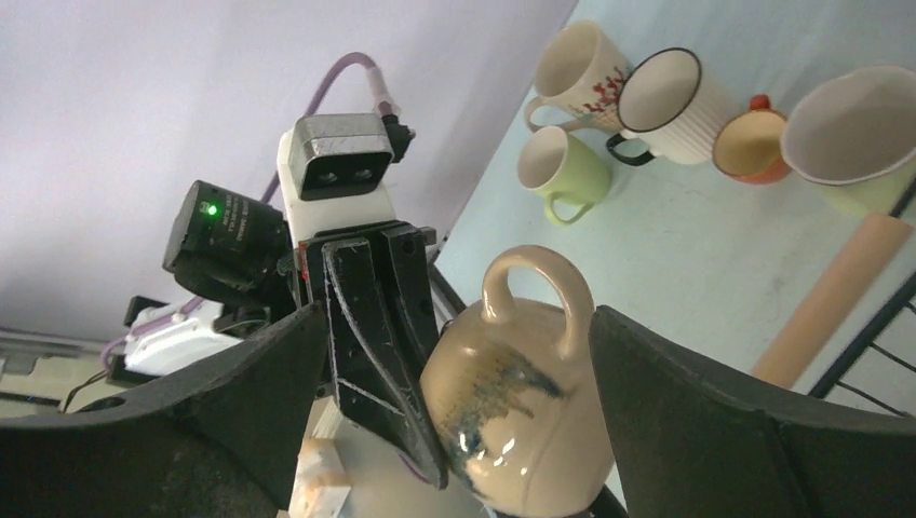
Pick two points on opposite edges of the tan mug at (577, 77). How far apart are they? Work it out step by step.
Actual size: about 10.1 cm
Endpoints: (536, 72), (623, 84)
Apparent size = sqrt((623 - 536)^2 + (84 - 72)^2) = 88 px
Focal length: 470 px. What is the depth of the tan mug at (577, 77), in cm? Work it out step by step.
Distance from the camera = focal length * actual size / apparent size = 470 * 10.1 / 88 = 53.9 cm
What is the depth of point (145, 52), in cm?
60.2
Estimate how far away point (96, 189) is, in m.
0.653
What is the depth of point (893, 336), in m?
0.346
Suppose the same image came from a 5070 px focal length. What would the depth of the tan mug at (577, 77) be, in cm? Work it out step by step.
Distance from the camera = focal length * actual size / apparent size = 5070 * 10.1 / 88 = 581.9 cm
